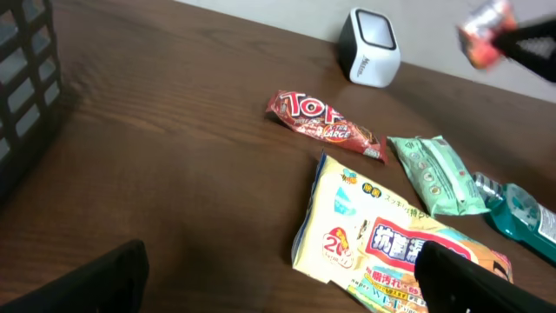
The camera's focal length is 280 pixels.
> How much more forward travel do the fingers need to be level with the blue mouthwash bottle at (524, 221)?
Close to 17.9 cm.
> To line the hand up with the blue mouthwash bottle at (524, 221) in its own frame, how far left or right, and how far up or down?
You'd move 27.5 cm right and 13.0 cm down.
